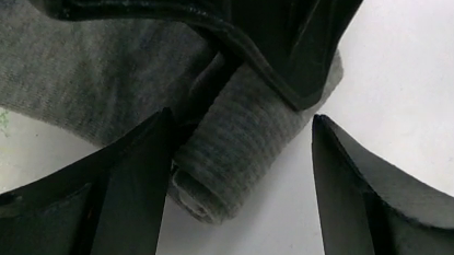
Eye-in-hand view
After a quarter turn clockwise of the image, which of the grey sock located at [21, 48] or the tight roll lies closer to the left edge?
the tight roll
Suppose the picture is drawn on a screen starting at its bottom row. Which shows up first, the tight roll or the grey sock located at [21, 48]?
the tight roll
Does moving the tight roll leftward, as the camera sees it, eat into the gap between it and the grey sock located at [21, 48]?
yes
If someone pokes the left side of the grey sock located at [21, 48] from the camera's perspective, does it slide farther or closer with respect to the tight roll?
closer
